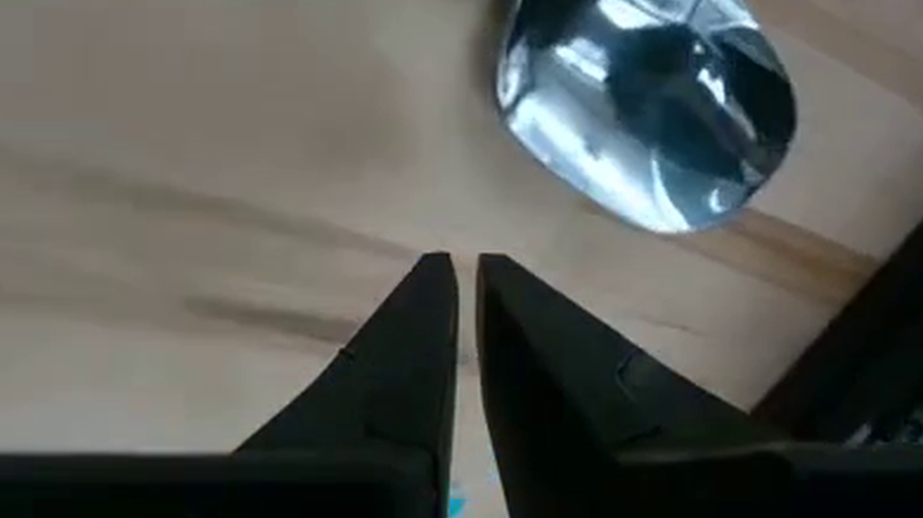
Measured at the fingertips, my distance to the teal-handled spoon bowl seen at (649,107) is 3.7 centimeters.
